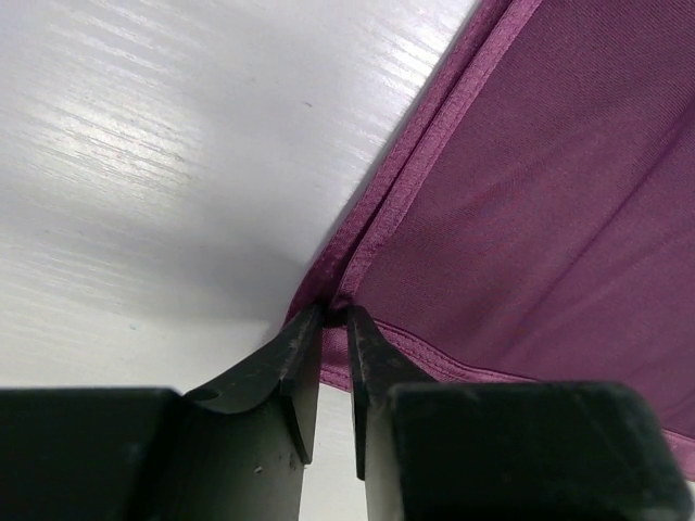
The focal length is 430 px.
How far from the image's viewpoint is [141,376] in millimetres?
151

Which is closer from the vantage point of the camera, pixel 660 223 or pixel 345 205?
pixel 345 205

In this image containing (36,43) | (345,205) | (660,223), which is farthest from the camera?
(660,223)

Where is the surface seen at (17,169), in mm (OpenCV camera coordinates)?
(-87, -25, 110)

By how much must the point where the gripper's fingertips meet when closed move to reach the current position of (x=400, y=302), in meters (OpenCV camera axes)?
(0.024, -0.003, 0.005)

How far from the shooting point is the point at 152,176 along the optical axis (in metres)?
0.118

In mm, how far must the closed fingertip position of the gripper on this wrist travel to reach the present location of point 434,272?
38

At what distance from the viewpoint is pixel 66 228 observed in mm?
120

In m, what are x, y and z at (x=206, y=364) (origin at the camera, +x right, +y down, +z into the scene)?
(-0.052, 0.035, 0.153)

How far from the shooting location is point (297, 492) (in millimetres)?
89

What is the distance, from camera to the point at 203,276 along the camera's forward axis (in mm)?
136

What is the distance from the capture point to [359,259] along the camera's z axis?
140 millimetres

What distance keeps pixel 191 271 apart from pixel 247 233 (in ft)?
0.072

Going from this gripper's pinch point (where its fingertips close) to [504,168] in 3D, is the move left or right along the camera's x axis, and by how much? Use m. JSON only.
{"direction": "right", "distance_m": 0.055}

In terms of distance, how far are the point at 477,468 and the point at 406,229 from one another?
112mm

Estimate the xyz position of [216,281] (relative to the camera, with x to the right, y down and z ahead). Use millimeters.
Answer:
(-43, 5, 137)

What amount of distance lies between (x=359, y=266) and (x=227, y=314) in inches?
1.89

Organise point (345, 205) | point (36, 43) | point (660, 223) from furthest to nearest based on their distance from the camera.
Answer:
point (660, 223) > point (345, 205) > point (36, 43)

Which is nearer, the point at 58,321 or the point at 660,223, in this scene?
the point at 58,321

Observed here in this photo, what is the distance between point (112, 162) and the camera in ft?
0.373

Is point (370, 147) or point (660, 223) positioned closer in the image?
point (370, 147)

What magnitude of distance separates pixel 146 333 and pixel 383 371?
0.310 feet

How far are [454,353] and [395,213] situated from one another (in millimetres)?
70

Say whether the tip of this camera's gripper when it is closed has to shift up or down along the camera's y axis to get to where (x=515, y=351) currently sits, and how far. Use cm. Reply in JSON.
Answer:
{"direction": "down", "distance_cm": 1.9}

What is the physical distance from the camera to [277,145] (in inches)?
4.72

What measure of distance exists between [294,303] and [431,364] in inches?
2.47

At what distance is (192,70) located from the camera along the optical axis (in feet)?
0.350
